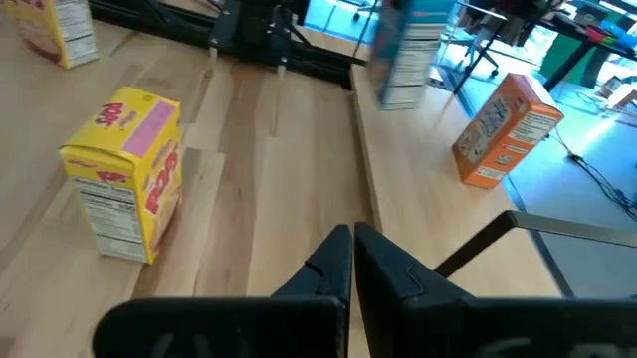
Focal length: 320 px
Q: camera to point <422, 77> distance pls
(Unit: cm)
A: I'd estimate 33.1 cm.
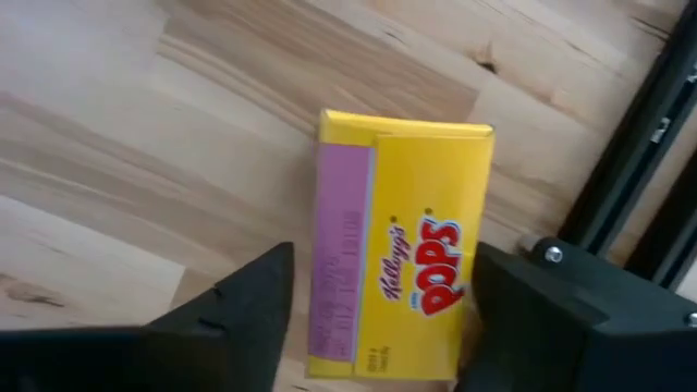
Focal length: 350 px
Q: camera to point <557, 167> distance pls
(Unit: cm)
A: I'd estimate 21.1 cm.
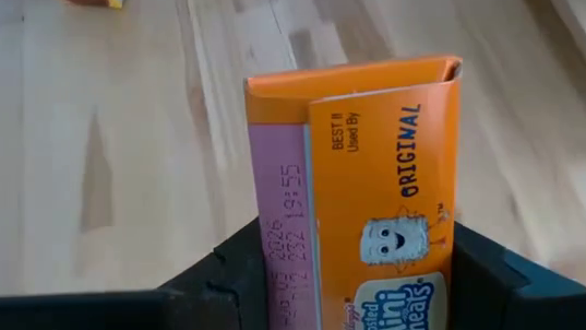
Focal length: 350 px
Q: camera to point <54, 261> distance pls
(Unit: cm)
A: I'd estimate 30.7 cm.
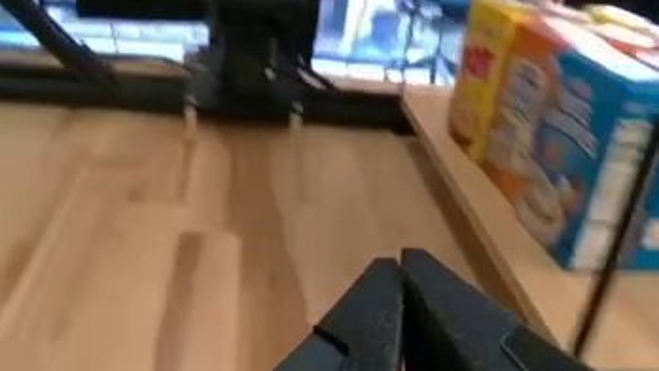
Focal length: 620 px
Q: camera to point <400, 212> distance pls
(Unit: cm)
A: I'd estimate 51.5 cm.
